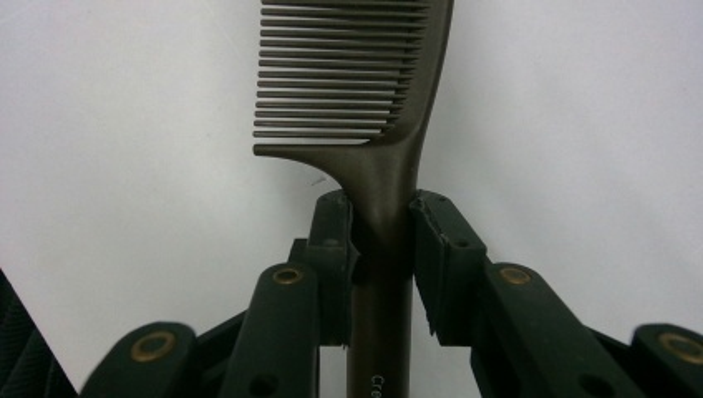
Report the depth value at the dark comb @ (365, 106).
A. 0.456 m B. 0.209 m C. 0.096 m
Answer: C
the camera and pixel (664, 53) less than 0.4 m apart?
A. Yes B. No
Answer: A
